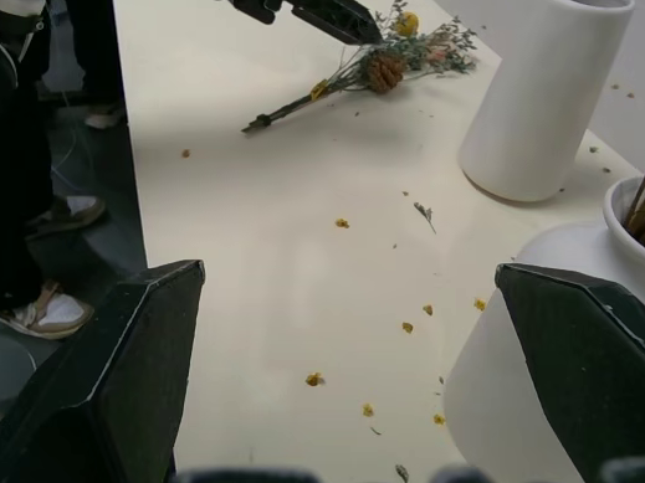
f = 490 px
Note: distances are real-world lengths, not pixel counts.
**How far apart, point to point, are the spot at pixel (150, 278) and the spot at pixel (183, 215)? Roughly is fine. Answer in a sentence.**
I get 25cm.

**distance camera the spot at pixel (150, 278)
Roughly is fine. Tell me briefly.**
8cm from the camera.

**which of the spot at pixel (521, 99) and the spot at pixel (589, 446) does the camera see from farther away
Answer in a sentence.**
The spot at pixel (521, 99), it's more distant.

**What is the distance between the camera and the spot at pixel (573, 190)? Roughly is fine. Tell me briefly.**
38cm from the camera.

**So how far away from us is the spot at pixel (183, 215) in this picture? Roughly is fine. Tell me briefly.**
33cm or so.

**How far would I have to move to get from the spot at pixel (521, 99) to the spot at pixel (573, 190) in a straight line? Roughly is fine. Tell me briefly.**
Estimated: 10cm.

**Find the distance between the spot at pixel (8, 344) and the camera. Roughly is fine. Answer in a sentence.**
The depth is 36cm.

